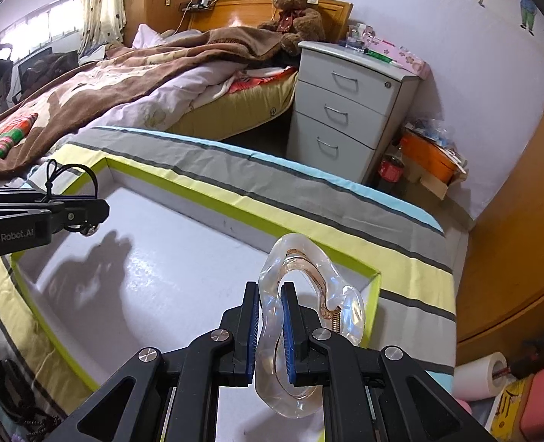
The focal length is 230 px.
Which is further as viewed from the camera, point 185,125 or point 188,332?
point 185,125

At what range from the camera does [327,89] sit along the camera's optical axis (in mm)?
750

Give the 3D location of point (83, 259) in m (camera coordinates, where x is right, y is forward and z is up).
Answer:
(-0.164, 0.153, -0.032)

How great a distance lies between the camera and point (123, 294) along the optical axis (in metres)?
0.143

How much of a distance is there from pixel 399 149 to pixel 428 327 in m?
0.902

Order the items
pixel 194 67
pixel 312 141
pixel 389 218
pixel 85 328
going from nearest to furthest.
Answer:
pixel 85 328
pixel 389 218
pixel 194 67
pixel 312 141

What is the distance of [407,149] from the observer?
33.56 inches

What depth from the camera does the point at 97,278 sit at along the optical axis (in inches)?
5.71

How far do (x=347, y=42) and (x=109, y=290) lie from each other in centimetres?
109.3

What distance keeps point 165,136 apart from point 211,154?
8.8 centimetres

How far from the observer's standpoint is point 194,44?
2.992 feet

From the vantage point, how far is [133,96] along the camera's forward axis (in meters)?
0.545

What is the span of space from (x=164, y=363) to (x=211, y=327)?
0.271 ft

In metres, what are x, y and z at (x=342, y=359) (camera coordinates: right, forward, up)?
(0.022, 0.060, -0.042)

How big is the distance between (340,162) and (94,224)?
0.905 m

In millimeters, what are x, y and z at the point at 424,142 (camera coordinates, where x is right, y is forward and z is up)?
(650, 806, 342)

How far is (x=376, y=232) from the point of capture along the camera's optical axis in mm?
210

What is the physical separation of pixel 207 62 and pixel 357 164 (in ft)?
2.208

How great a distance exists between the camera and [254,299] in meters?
0.094

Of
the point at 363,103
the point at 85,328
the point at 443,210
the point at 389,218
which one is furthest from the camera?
the point at 443,210

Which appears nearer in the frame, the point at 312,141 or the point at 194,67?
the point at 194,67

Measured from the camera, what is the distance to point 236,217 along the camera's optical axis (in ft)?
0.564

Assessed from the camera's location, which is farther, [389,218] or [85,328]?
[389,218]
